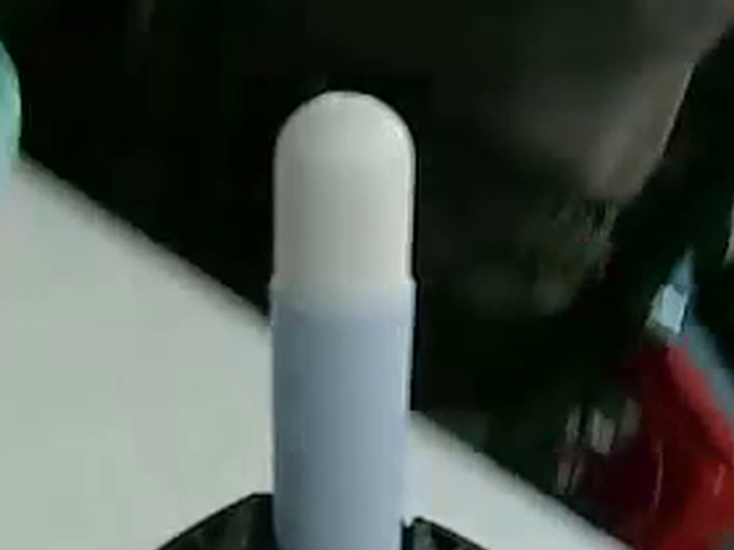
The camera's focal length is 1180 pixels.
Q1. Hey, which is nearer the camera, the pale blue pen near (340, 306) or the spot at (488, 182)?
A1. the pale blue pen near (340, 306)

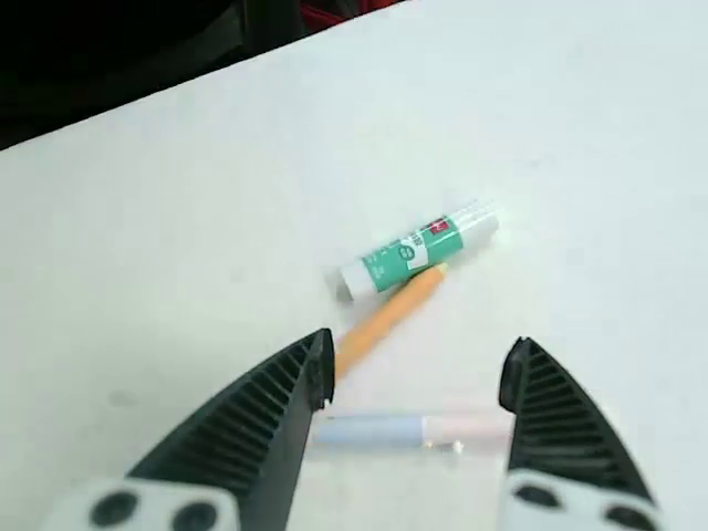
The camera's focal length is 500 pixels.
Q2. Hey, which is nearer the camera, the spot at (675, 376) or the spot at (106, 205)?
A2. the spot at (675, 376)

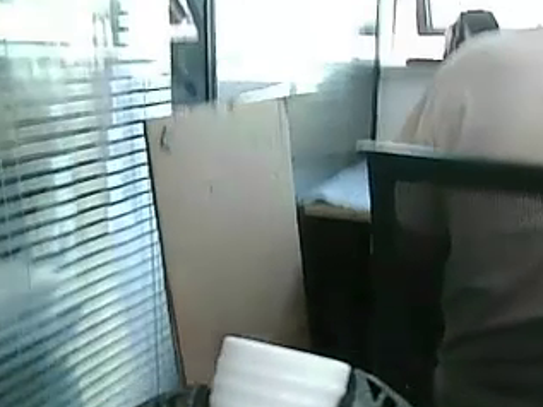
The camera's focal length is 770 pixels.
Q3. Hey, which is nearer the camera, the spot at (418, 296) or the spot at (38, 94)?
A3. the spot at (418, 296)

